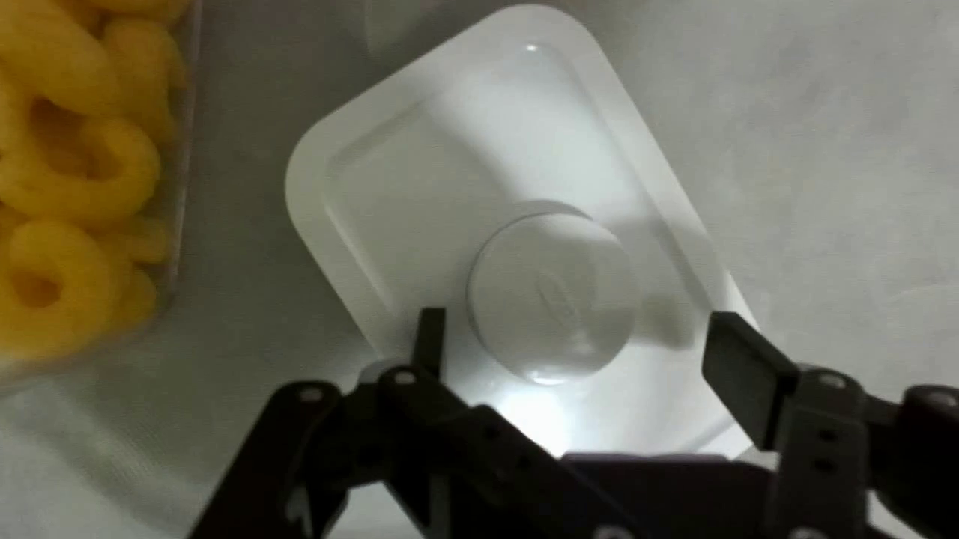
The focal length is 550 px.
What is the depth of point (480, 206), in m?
0.162
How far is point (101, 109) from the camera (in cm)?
14.1
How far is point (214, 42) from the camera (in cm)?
18.3
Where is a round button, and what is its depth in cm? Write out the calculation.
Pixel: (551, 293)
Endpoints: (472, 319), (634, 275)
Size in the image = √((634 − 472)² + (319 − 275)²) = 168 px
Real size ≈ 4.9 cm
Distance = focal length × real size / size in the image = 550 × 4.9 / 168 = 16.0 cm
